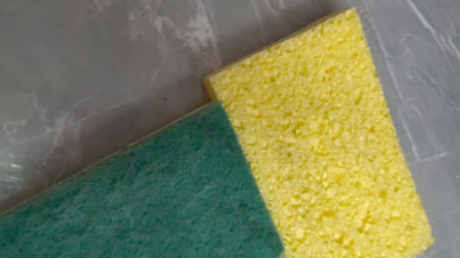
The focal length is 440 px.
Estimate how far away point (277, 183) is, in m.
0.195
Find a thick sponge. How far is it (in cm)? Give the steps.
Pixel: (300, 96)
Endpoints: (262, 196), (398, 140)
Apparent size = √((398 - 262)² + (196 - 140)²) = 147 px
Actual size ≈ 7.1 cm
Distance = focal length × actual size / apparent size = 440 × 7.1 / 147 = 21.3 cm
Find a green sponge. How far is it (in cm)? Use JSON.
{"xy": [141, 237], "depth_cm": 17.1}
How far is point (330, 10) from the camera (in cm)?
22.2
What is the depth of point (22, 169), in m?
0.175
